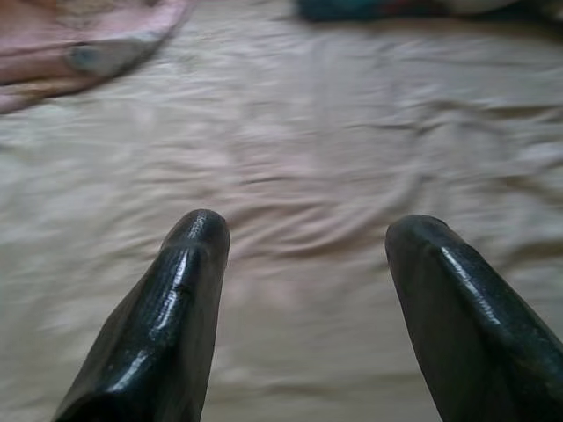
Prompt: What distance is pixel (370,175) from the camera at?
Response: 47.9 centimetres

Prompt: farther from camera: pixel (318,25) or pixel (509,135)?
Response: pixel (318,25)

Prompt: Camera distance of pixel (150,71)?
Response: 71.6 centimetres

Prompt: What distance separates pixel (515,309) from the camera?
Response: 6.0 centimetres

Prompt: What's the range from the camera to pixel (372,389)?
Response: 28.0 centimetres

